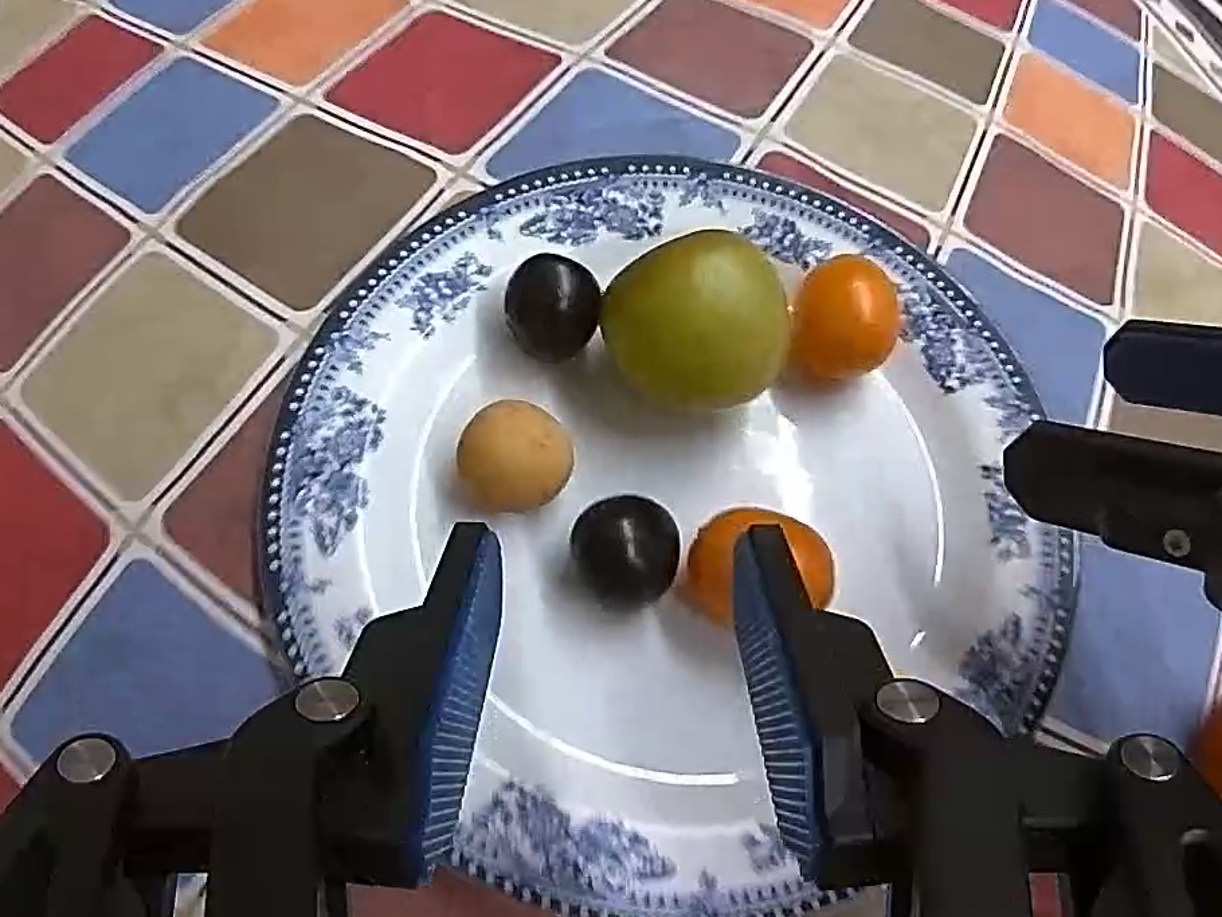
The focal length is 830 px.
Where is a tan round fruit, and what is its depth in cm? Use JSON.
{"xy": [517, 454], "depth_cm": 19.1}
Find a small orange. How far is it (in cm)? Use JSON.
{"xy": [845, 314], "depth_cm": 21.9}
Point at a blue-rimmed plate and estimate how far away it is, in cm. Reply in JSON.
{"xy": [614, 799], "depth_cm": 16.6}
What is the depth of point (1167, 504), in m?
0.106
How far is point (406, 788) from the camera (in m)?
0.070
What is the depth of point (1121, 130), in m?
0.329
